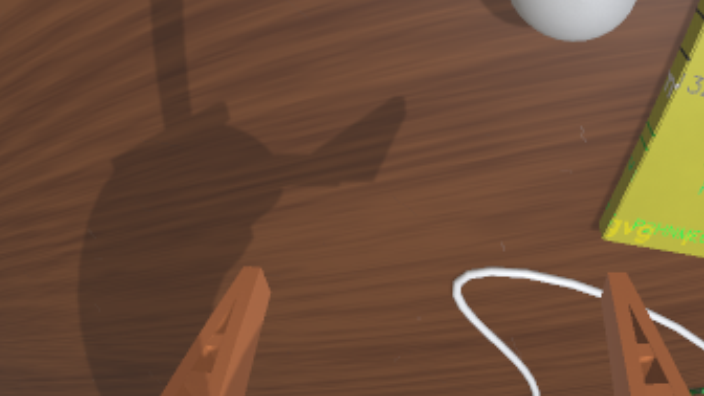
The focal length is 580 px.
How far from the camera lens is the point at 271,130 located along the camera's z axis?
1.081ft

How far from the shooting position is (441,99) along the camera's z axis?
0.30 m

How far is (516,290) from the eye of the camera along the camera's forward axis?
0.38 m

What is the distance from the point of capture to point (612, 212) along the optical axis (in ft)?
1.02

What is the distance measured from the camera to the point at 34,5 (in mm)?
297

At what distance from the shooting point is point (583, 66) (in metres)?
0.27

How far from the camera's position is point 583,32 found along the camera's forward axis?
20.9 cm

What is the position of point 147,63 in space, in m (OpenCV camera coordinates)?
(-0.118, -0.075, 0.313)

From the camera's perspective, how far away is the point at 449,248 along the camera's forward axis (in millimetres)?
366

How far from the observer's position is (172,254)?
41.3cm

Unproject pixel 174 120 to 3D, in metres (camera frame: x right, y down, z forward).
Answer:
(-0.106, -0.046, 0.335)

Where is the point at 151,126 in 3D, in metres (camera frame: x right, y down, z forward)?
(-0.123, -0.043, 0.341)
